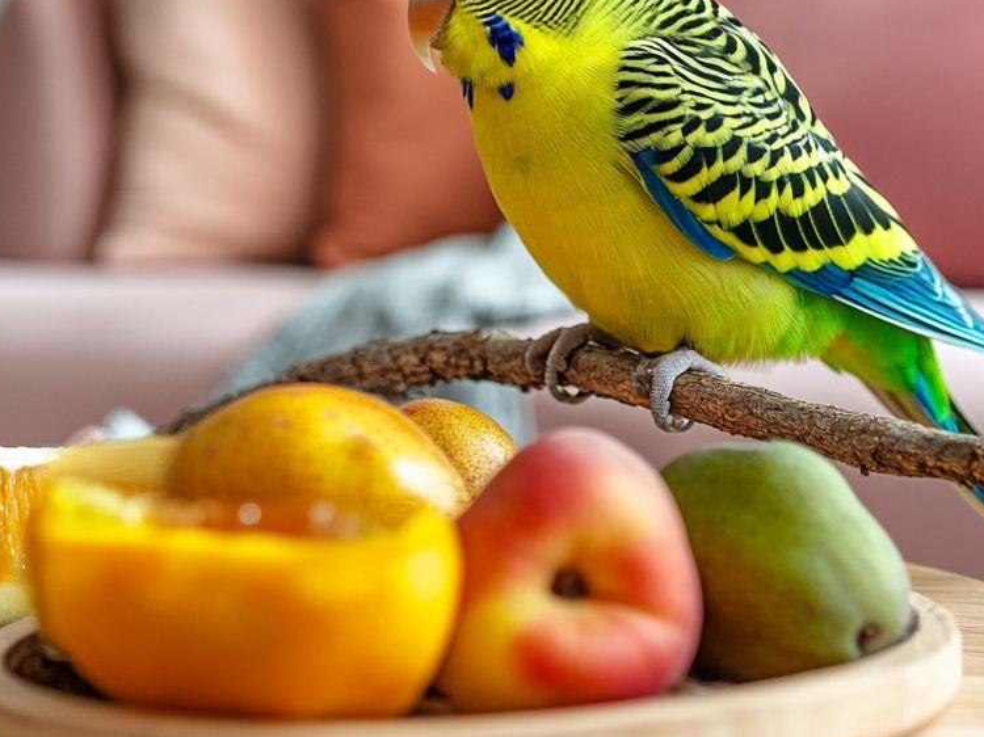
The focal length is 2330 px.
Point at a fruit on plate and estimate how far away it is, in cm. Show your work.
Location: (243, 601)
Opposite edges: (33, 577), (449, 626)
Size in the image = sqrt((449 - 33)^2 + (626 - 577)^2) = 419 px
Real size ≈ 6.8 cm
Distance from the camera = focal length * real size / size in the image = 2330 * 6.8 / 419 = 37.8 cm
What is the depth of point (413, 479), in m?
0.422
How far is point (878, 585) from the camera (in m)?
0.420
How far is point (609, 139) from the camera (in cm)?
52.6
